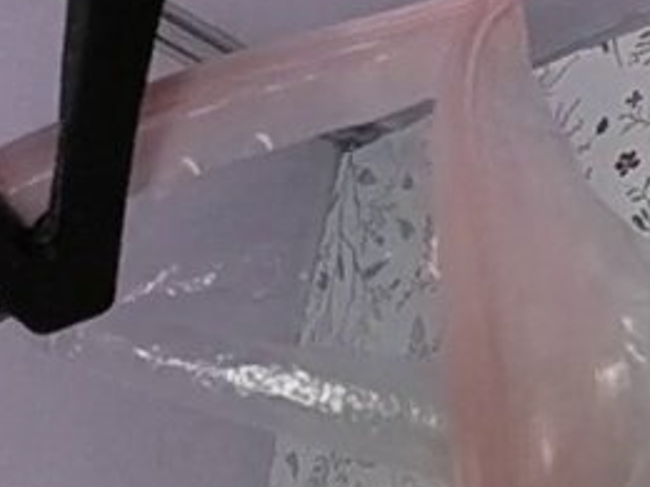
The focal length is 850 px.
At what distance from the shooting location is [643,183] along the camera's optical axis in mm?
458

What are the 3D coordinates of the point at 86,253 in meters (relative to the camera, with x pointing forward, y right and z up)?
(0.128, -0.037, -0.001)

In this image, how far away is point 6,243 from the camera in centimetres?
12.2

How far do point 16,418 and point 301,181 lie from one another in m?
0.329

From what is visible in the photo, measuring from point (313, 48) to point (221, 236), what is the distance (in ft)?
1.913

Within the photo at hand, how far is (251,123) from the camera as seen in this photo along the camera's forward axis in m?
0.130

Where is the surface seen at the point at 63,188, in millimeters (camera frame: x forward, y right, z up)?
(120, -38, 8)

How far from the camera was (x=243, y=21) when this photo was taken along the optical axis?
702 mm

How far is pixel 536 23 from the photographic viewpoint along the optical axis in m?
0.618

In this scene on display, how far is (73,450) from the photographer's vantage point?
593 millimetres

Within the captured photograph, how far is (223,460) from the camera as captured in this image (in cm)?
66.1

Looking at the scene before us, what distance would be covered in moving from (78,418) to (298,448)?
167 mm

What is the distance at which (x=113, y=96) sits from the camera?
11.2 cm

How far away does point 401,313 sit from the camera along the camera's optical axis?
1.959 ft

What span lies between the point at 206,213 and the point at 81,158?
1.941 feet

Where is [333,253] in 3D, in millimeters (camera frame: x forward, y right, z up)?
(708, 7, -8)
